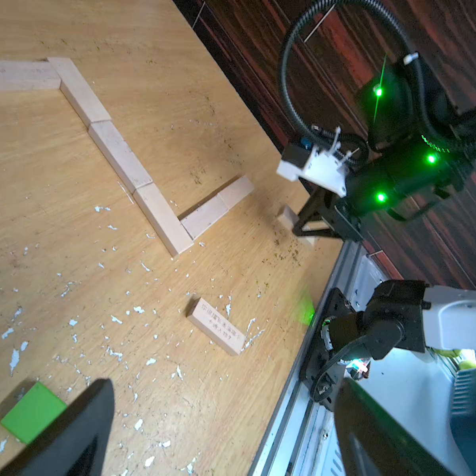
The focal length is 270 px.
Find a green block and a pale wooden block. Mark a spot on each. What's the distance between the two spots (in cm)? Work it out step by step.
Green block: pixel (39, 407), depth: about 19.4 cm
Pale wooden block: pixel (158, 210), depth: about 32.6 cm
Offset across the image: about 15.8 cm
Depth offset = 32.6 - 19.4 = 13.2 cm
Distance = sqrt(offset across the image^2 + depth offset^2) = sqrt(15.8^2 + 13.2^2) = 20.6 cm
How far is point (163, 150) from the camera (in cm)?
39.2
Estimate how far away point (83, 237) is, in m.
0.274
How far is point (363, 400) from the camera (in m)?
0.081
